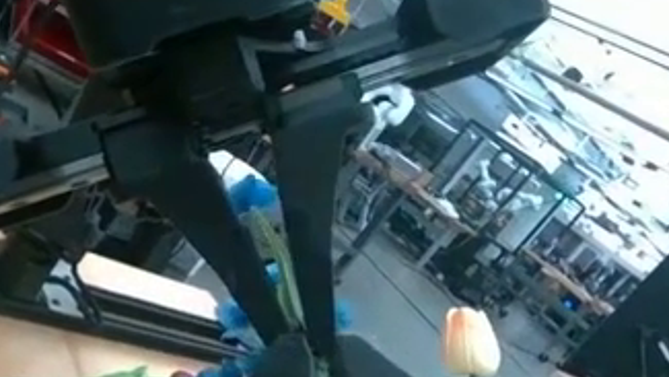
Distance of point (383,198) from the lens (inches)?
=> 179 in.
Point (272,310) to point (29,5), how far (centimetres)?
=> 408 cm.
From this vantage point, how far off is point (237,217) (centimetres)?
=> 19 cm.
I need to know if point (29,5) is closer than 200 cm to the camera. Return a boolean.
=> False
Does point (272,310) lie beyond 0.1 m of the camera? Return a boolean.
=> True
